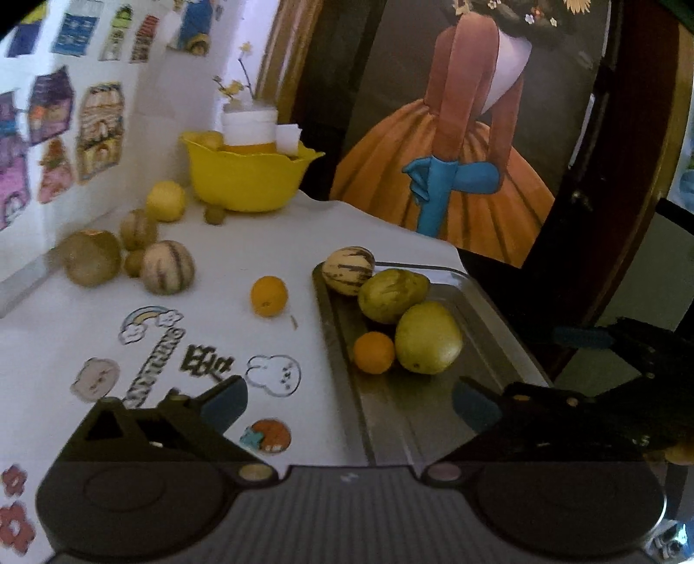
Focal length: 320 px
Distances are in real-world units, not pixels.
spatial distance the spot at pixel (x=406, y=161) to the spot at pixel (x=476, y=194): 0.206 meters.
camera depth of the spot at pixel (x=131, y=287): 0.251 meters.
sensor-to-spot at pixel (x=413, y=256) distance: 0.476 meters.
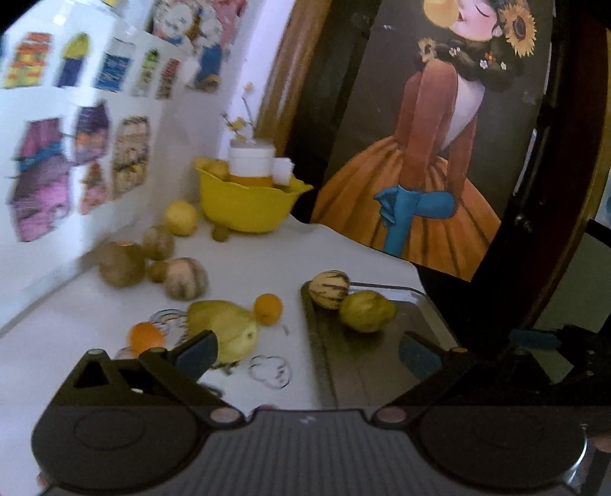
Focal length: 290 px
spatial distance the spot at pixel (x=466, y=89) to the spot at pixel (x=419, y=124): 0.204 meters.
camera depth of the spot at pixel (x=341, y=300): 0.343 meters.
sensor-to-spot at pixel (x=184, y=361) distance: 0.102 meters.
